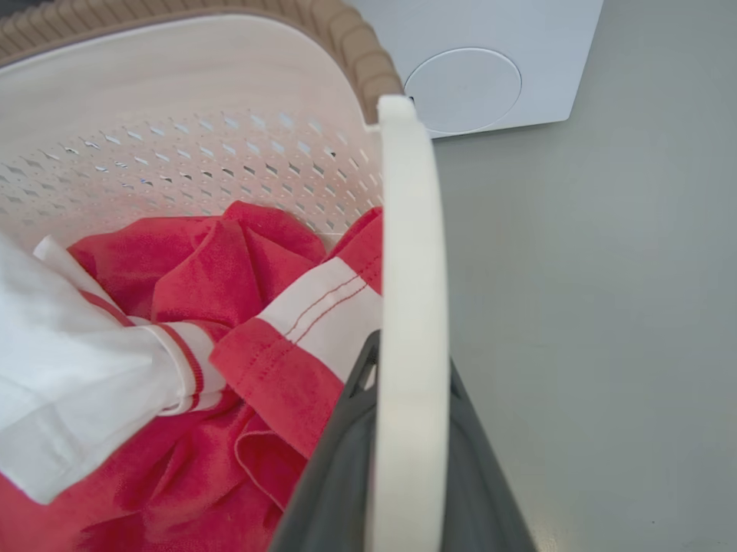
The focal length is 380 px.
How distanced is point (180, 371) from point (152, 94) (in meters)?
0.116

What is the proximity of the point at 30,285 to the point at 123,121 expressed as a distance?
82 millimetres

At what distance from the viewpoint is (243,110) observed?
16.6 cm

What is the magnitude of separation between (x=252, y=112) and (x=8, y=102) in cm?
10.0

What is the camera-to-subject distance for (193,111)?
171 mm

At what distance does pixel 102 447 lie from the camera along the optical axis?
12.7 cm

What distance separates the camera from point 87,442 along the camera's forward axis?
0.124 metres

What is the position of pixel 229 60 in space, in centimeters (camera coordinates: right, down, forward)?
(-5.2, -8.1, 14.5)

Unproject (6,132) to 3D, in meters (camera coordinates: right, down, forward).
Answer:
(-0.161, -0.064, 0.173)

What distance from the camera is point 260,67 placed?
144mm

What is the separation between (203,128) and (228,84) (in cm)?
3.1

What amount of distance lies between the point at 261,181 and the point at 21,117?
10.3cm

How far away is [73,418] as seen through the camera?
121 millimetres

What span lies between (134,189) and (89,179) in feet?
0.069

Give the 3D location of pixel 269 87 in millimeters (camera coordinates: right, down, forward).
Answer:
(-39, -74, 151)

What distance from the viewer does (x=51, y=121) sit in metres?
0.172

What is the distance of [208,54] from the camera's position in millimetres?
143

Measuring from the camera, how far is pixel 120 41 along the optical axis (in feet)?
0.460
